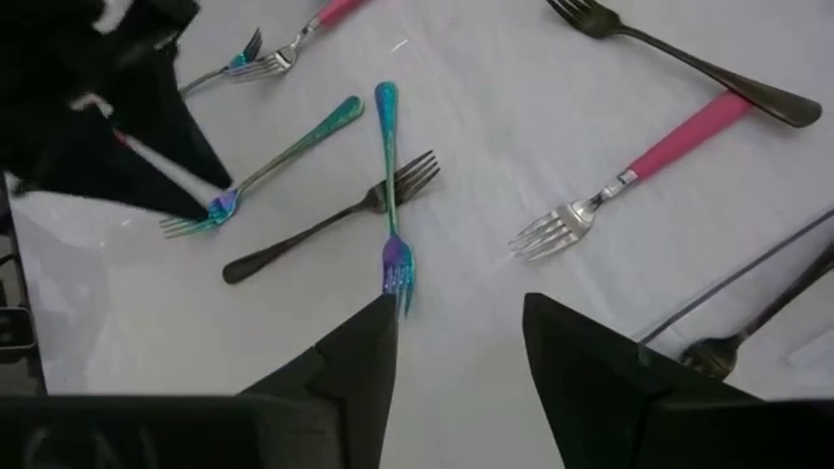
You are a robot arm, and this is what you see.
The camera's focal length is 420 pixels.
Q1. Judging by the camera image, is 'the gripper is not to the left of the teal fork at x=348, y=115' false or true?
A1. True.

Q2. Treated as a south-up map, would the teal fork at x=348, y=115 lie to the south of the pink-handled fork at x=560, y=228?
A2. Yes.

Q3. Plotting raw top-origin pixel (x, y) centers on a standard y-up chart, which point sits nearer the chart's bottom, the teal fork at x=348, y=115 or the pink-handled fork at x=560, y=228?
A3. The teal fork.

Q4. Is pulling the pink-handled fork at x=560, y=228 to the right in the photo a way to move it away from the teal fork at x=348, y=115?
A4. Yes.

